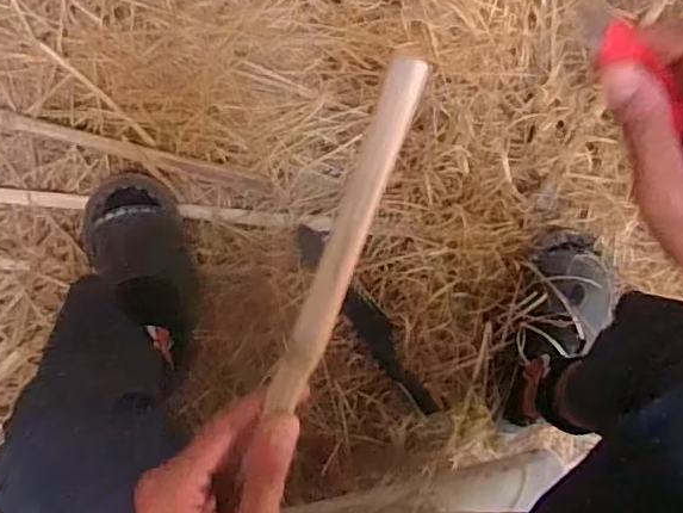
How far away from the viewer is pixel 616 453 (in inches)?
21.31

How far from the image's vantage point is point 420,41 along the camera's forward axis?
2.878 feet

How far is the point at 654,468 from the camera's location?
512 millimetres

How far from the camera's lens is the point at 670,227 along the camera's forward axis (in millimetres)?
308

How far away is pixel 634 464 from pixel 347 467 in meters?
0.406

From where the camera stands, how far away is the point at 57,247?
2.934 ft

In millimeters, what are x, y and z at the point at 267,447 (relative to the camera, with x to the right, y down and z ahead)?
(-38, 98, 342)

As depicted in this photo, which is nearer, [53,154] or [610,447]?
[610,447]

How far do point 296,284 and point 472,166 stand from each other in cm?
28.5

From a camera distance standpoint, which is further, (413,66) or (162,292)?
(162,292)

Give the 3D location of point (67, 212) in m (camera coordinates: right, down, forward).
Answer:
(-0.371, -0.059, 0.903)

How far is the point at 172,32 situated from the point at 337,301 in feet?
2.114

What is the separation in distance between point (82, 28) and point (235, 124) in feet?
0.742

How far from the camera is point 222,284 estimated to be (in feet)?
2.923

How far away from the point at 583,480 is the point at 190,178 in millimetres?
610

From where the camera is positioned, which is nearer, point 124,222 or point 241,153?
point 124,222

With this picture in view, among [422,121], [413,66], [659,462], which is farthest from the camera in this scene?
[422,121]

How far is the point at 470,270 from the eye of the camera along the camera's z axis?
34.72 inches

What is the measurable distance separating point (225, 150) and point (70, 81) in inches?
8.63

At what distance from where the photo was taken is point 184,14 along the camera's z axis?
84.8 centimetres

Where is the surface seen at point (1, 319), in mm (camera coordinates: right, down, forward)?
(-454, 84, 893)

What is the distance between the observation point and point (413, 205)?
0.890m

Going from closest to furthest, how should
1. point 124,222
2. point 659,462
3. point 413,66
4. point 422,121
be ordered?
point 413,66 → point 659,462 → point 124,222 → point 422,121
